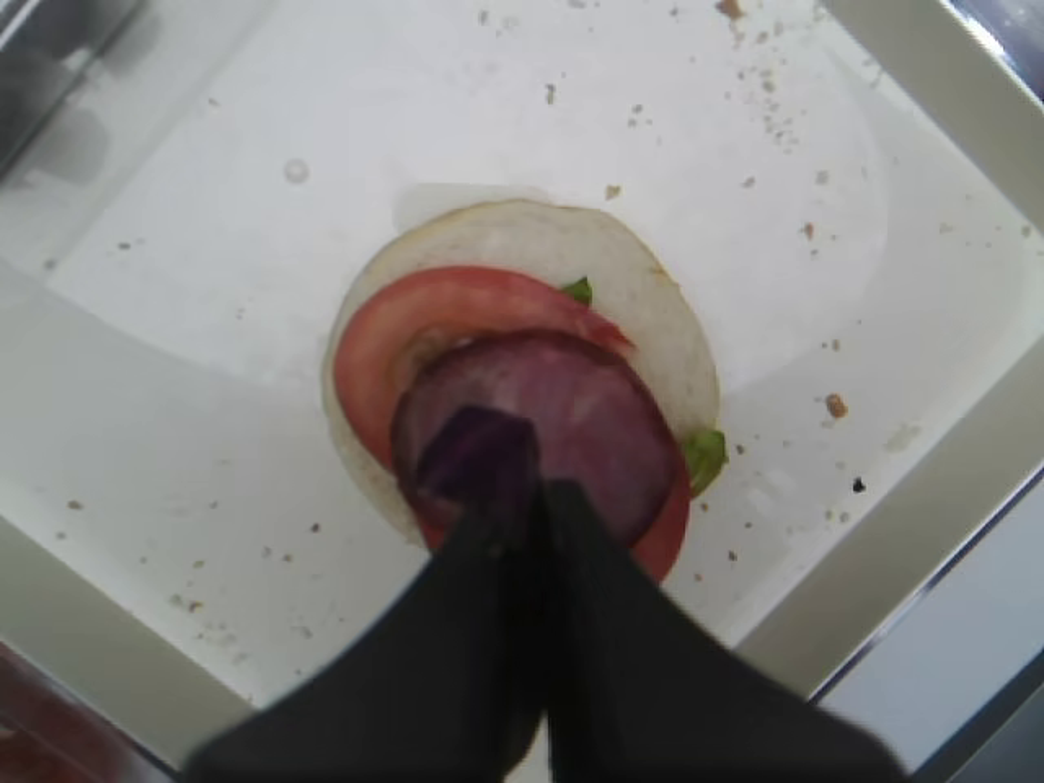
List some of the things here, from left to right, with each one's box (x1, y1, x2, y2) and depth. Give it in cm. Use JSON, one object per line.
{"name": "white tray", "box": [0, 0, 1044, 762], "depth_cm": 19.8}
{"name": "clear plastic container", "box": [0, 644, 170, 783], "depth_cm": 19.2}
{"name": "clear plastic container", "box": [0, 0, 142, 175], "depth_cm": 16.3}
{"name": "round bread slice", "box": [321, 201, 719, 543], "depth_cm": 18.6}
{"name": "red tomato slice", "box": [333, 266, 630, 470], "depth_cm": 17.8}
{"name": "ham slice", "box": [392, 330, 688, 577], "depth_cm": 16.7}
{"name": "red tomato slice", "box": [416, 452, 690, 584], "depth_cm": 18.1}
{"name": "green lettuce piece", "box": [561, 276, 594, 307], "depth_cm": 18.4}
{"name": "green lettuce piece", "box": [680, 431, 729, 498], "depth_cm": 19.0}

